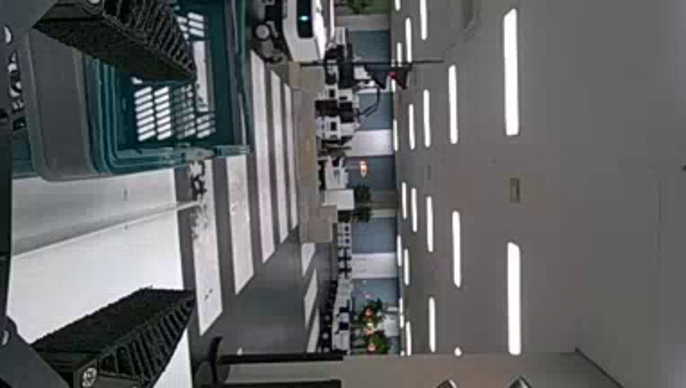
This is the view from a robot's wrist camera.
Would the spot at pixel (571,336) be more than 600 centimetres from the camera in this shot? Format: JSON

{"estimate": false}

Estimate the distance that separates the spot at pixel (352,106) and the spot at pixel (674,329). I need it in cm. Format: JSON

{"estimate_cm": 828.2}

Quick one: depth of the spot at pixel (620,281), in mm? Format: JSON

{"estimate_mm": 2503}

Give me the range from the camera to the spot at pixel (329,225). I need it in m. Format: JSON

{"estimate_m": 6.923}

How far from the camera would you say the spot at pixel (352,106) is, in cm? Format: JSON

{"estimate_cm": 970.0}

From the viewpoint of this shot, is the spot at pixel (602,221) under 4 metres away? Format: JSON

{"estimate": true}

